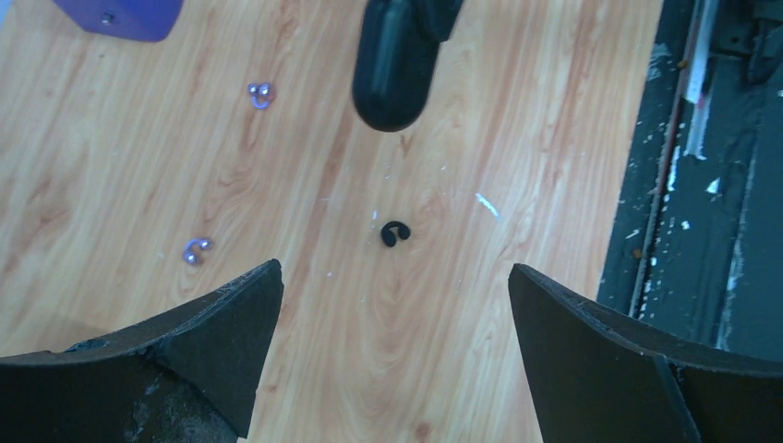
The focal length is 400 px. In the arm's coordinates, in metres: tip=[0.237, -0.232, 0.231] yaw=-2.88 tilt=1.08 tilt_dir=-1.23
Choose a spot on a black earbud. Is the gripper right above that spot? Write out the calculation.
Black earbud: pixel (394, 233)
Spot straight below the gripper: (429, 289)
Gap right in the image ≈ -0.032 m
Gap up in the image ≈ 0.051 m
Image right, in the arm's axes = (cos(yaw), sin(yaw)) = (cos(-2.88), sin(-2.88)) = (-0.966, -0.259)
Image up, in the arm's axes = (-sin(yaw), cos(yaw)) = (0.259, -0.966)
Move = gap right × image right + gap up × image up = -0.032 × (-0.966, -0.259) + 0.051 × (0.259, -0.966) = (0.044, -0.041) m
New position = tip + move = (0.237, -0.232) + (0.044, -0.041) = (0.281, -0.273) m
Distance to move = √(0.044² + (-0.041)²) = 0.060 m
Lined up (within 0.02 m)? 0.060 ≥ 0.02, so no
